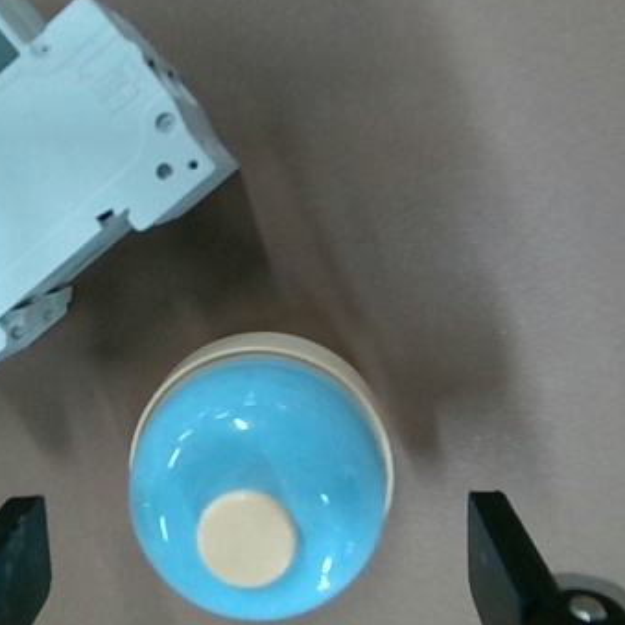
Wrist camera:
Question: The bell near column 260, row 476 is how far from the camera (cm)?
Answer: 14.4 cm

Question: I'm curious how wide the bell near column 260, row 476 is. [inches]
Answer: 2.3 in

